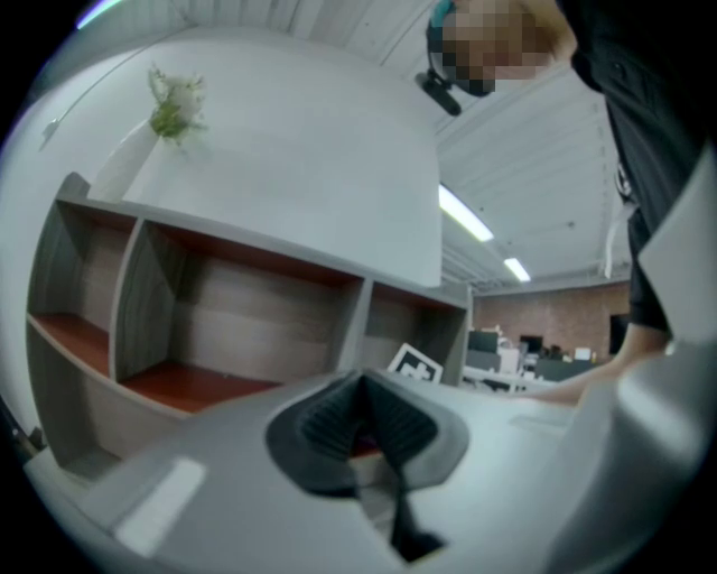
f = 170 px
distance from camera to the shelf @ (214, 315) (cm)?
24.0cm
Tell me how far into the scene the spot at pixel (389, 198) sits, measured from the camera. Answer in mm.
441mm
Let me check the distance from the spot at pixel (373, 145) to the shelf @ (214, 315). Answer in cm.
61.8cm
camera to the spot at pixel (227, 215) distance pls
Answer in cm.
25.9cm
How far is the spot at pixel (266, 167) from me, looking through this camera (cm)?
29.6cm
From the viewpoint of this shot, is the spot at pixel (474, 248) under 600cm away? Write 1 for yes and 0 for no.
1
